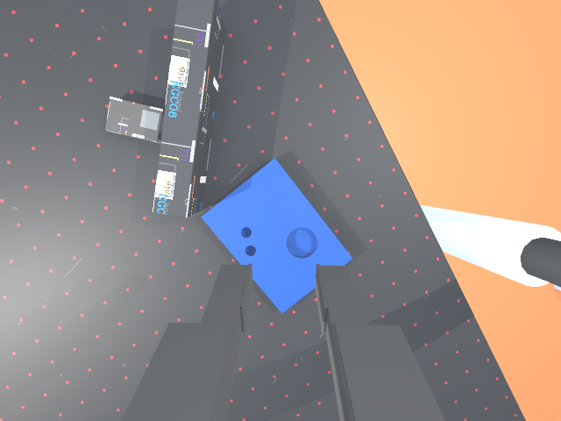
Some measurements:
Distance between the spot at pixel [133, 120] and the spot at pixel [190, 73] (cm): 11.0 cm
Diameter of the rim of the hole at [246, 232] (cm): 1.4 cm
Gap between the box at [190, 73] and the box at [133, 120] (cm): 2.3 cm
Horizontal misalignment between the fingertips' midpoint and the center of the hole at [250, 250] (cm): 5.7 cm
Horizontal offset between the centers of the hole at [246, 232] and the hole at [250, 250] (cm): 2.6 cm
